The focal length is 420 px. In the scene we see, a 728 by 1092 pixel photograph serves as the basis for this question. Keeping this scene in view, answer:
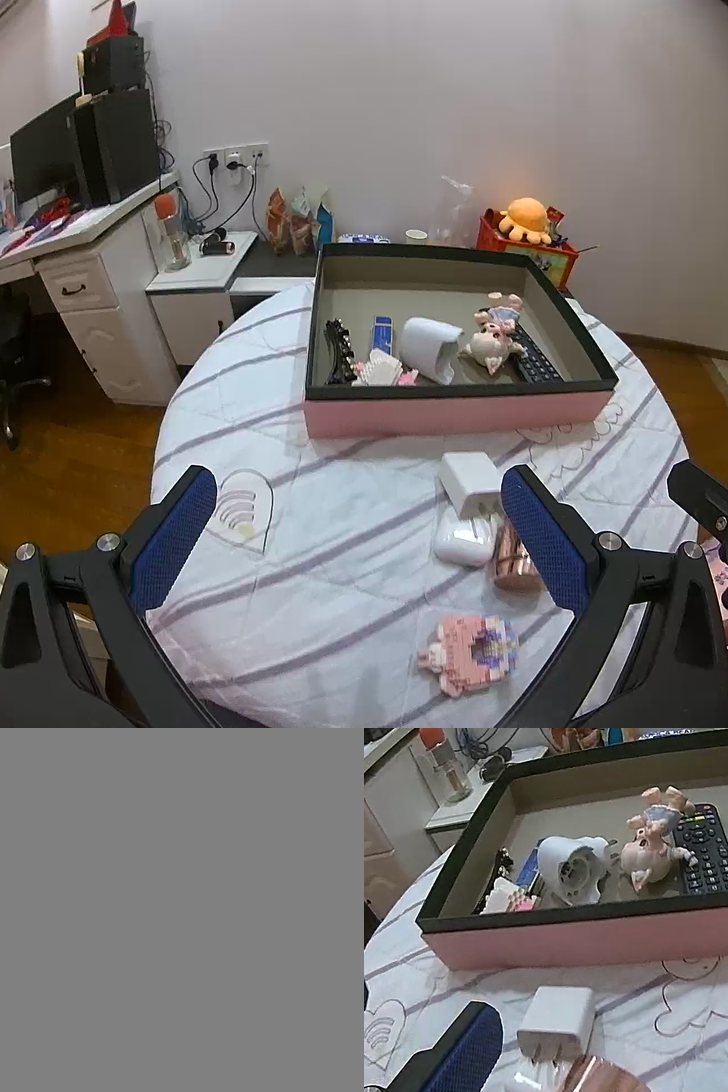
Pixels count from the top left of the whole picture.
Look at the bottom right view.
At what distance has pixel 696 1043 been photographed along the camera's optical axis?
23.5 centimetres

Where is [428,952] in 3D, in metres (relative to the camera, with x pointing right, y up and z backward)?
(-0.112, -0.040, -0.385)

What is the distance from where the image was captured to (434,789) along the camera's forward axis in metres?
1.290

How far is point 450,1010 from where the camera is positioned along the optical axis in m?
0.329

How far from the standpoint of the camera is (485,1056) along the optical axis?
10.8cm

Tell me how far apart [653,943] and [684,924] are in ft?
0.090

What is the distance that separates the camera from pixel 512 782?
481 mm

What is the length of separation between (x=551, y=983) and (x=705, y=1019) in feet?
0.380

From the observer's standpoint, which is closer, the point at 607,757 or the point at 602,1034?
the point at 602,1034

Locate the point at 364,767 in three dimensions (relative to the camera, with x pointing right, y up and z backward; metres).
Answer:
(-0.516, 0.361, -1.033)

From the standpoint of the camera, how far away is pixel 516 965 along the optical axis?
1.085ft

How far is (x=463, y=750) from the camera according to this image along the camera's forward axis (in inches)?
56.08

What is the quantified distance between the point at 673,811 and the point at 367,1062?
1.067ft

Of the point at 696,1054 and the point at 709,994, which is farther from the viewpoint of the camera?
the point at 709,994

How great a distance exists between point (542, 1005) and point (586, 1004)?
0.028 meters

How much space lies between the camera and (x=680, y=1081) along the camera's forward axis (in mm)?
223

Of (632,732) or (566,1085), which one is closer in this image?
(566,1085)
